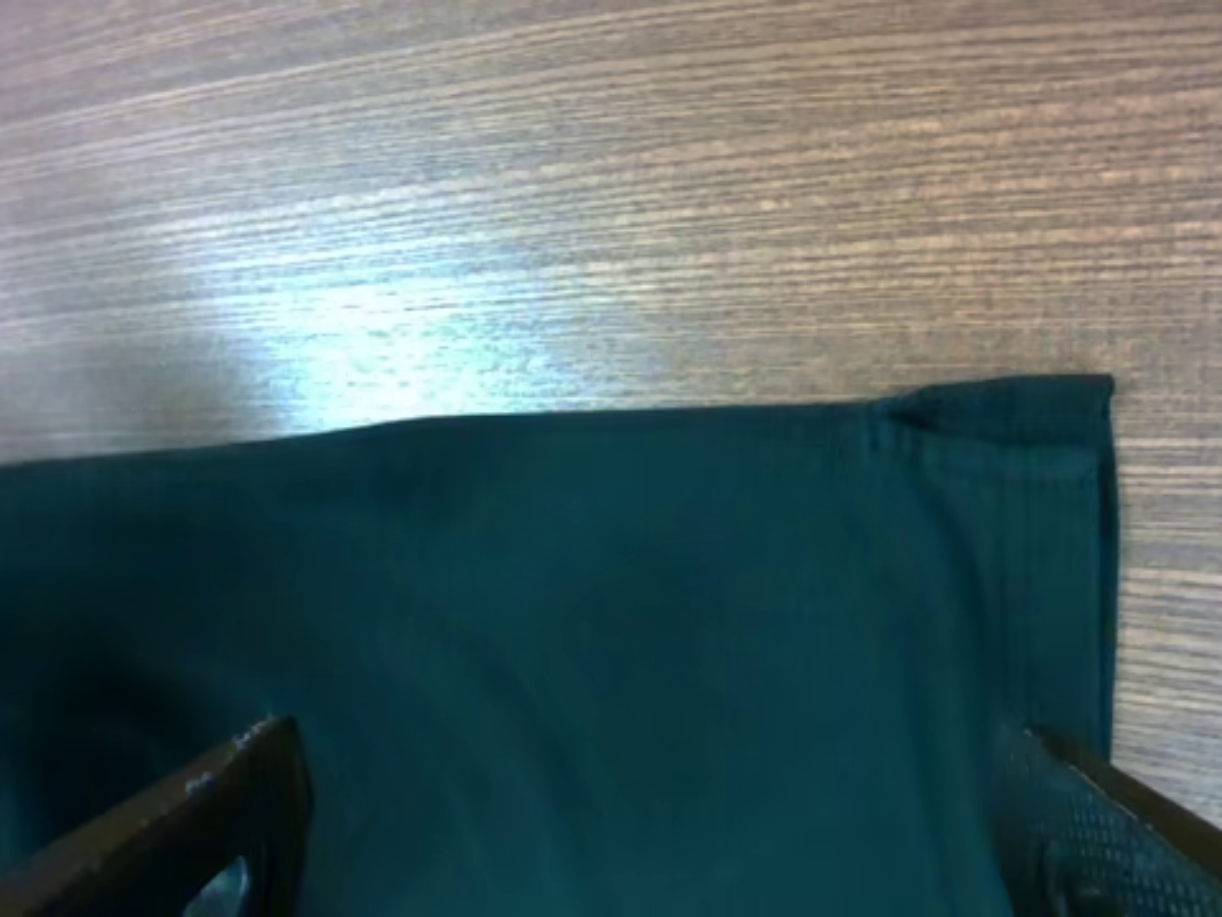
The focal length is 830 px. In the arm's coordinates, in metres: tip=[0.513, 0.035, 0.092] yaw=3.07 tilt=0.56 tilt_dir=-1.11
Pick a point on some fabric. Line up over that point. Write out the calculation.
Fabric: pixel (655, 645)
Going straight down, the gripper lands at: (801, 628)
Offset right in the picture ≈ -0.036 m
Offset up in the picture ≈ -0.006 m
Picture right, in the arm's axes = (cos(yaw), sin(yaw)) = (cos(3.07), sin(3.07)) = (-0.997, 0.072)
Picture up, in the arm's axes = (-sin(yaw), cos(yaw)) = (-0.072, -0.997)
Move = offset right × picture right + offset up × picture up = -0.036 × (-0.997, 0.072) + (-0.006) × (-0.072, -0.997) = (0.036, 0.003) m
New position = tip + move = (0.513, 0.035) + (0.036, 0.003) = (0.549, 0.038) m
Length of the move = √(0.036² + 0.003²) = 0.036 m
Lined up to begin with (within 0.02 m)? 0.036 ≥ 0.02, so no
